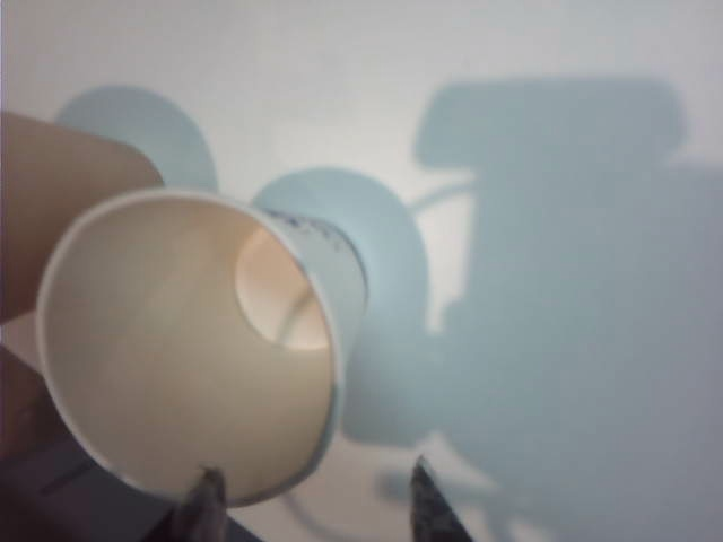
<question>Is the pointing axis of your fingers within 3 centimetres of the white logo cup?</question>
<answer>Nope</answer>
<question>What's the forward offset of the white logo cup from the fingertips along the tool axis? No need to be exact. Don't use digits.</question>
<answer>Seven centimetres</answer>
